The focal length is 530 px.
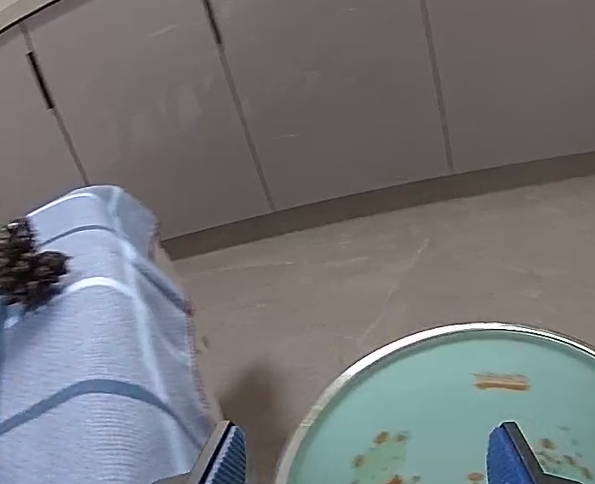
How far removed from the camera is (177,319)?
376 mm

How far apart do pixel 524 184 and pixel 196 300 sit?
816mm

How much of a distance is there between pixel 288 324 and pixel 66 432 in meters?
0.82

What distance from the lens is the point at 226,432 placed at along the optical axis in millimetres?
107

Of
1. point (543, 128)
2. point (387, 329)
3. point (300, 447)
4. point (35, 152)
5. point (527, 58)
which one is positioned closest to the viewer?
point (300, 447)

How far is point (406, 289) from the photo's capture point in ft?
3.27

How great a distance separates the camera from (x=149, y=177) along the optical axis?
1.21m

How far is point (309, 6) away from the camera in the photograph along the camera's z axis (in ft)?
3.23

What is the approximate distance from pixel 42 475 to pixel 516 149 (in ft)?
3.77

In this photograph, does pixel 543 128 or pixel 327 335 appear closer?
pixel 327 335

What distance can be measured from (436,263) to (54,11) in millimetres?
994

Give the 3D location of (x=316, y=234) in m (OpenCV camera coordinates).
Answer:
(0.044, -0.017, 1.246)

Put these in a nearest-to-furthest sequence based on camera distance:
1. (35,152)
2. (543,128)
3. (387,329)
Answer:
(387,329) < (543,128) < (35,152)

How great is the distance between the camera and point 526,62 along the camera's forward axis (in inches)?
39.46

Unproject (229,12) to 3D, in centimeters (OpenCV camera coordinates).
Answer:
(-14.8, -46.8, 99.8)

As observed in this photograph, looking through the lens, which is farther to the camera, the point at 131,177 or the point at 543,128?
the point at 131,177

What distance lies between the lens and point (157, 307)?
0.36 meters

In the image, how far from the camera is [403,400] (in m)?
0.32

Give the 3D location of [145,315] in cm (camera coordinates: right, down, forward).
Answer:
(-9.5, 4.3, 31.4)

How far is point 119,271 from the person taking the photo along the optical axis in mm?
340

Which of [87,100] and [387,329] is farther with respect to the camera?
[87,100]

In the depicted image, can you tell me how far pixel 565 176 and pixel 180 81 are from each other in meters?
0.91

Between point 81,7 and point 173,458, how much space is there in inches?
42.29
